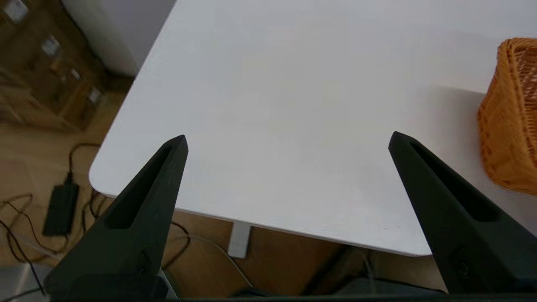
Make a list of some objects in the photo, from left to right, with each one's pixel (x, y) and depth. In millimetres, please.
- cardboard box: [56, 89]; 949 mm
- black power adapter: [63, 198]; 1018 mm
- cardboard box: [82, 108]; 1090 mm
- orange wicker basket: [507, 114]; 288 mm

